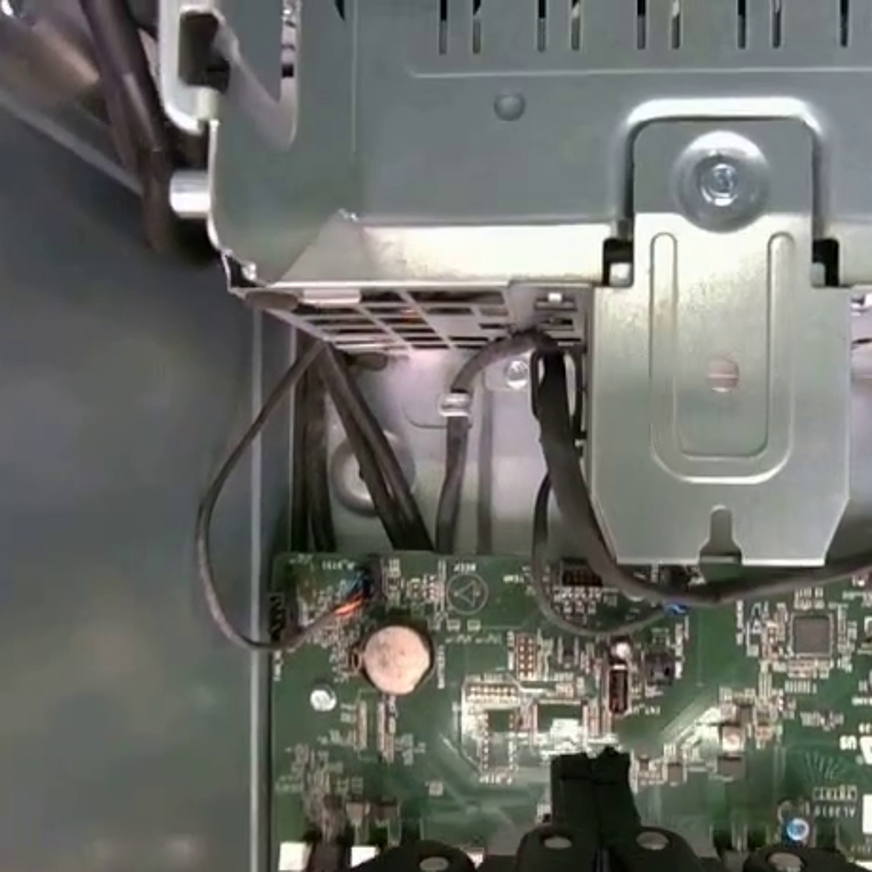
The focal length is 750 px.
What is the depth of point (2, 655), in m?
0.12
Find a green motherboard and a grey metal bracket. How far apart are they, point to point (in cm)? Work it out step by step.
Green motherboard: at (768, 717), depth ≈ 22.2 cm
Grey metal bracket: at (723, 350), depth ≈ 14.1 cm
Gap in the image plane ≈ 10.3 cm
Depth gap = 22.2 - 14.1 = 8.1 cm
Total distance = √(gap in the image plane² + depth gap²) = √(10.3² + 8.1²) = 13.1 cm
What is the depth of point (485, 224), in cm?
14.4
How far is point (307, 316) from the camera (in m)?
0.18
